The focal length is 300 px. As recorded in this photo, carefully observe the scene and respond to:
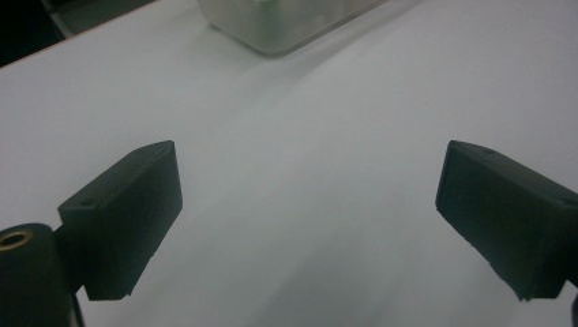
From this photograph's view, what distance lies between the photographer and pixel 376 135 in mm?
184

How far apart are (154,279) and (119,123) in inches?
5.41

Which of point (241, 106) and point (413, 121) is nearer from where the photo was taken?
point (413, 121)

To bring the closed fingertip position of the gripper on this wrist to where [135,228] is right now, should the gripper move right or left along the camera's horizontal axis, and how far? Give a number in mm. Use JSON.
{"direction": "left", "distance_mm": 47}

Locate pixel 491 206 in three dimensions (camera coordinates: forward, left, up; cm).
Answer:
(7.6, -5.3, -1.1)

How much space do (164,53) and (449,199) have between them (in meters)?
0.287

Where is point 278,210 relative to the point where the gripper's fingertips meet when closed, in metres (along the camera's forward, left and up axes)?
(0.046, 0.015, -0.023)

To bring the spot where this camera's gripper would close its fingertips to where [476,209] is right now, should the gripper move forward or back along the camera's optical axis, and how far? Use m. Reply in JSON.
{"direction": "back", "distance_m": 0.030}

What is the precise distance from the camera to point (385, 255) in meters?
0.135

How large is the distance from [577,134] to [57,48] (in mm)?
464

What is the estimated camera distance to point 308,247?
0.142 metres

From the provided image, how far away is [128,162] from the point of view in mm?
80

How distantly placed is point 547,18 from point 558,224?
28.4 cm

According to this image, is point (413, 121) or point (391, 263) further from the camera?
point (413, 121)

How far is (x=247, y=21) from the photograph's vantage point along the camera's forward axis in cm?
24.2

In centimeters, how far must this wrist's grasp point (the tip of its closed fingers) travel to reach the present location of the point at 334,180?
5.7

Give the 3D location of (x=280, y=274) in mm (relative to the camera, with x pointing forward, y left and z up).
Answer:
(135, 4, -51)

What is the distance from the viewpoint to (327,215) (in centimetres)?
15.1

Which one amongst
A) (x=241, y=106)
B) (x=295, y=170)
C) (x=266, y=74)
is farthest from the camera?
(x=266, y=74)

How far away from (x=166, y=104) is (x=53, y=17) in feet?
4.921

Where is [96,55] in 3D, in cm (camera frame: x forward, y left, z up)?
(30.4, 20.0, 11.3)

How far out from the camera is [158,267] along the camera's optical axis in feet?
0.472

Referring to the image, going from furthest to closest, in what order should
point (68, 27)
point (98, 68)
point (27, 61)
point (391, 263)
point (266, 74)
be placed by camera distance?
1. point (68, 27)
2. point (27, 61)
3. point (98, 68)
4. point (266, 74)
5. point (391, 263)

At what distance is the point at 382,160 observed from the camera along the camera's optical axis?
0.561 ft

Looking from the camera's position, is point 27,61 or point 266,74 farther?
point 27,61

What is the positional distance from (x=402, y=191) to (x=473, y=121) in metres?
0.073

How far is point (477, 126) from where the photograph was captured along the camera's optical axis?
0.588 feet
